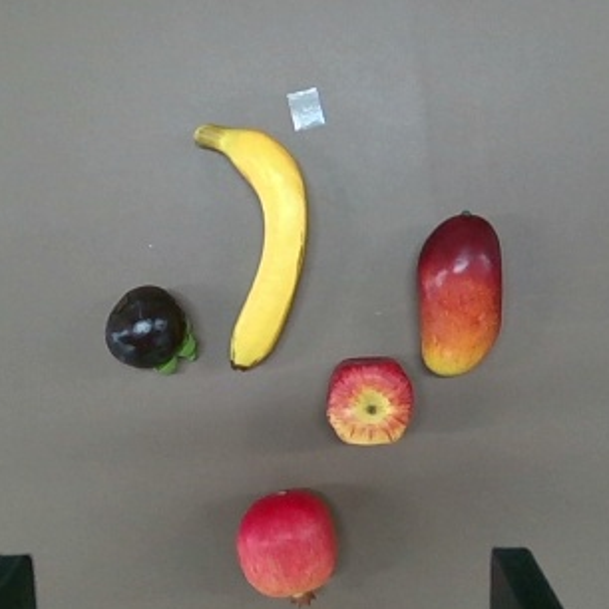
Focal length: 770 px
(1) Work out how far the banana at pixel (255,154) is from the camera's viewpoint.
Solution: Approx. 58.2 cm.
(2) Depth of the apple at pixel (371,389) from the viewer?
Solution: Approx. 56.0 cm.
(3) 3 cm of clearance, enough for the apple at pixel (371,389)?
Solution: No.
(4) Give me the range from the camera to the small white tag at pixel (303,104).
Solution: Approx. 60.5 cm.
